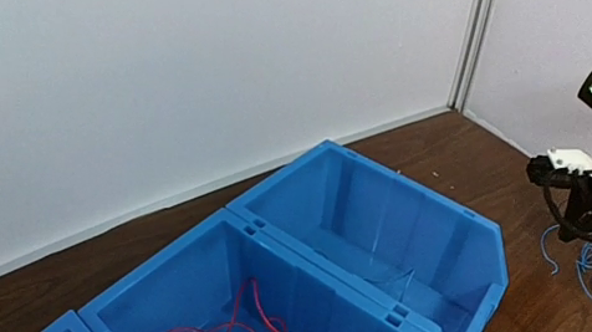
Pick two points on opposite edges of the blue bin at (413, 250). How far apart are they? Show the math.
Actual size: about 24.1 cm
Opposite edges: (291, 163), (491, 313)
Size in the image = sqrt((491 - 291)^2 + (313 - 163)^2) = 250 px
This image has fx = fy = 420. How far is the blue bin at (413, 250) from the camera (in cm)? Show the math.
Distance from the camera = focal length * actual size / size in the image = 420 * 24.1 / 250 = 40.5 cm
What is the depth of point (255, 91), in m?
0.532
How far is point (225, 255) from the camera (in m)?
0.368
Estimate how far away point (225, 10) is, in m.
0.437
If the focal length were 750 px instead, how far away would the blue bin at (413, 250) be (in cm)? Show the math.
Distance from the camera = focal length * actual size / size in the image = 750 * 24.1 / 250 = 72.3 cm
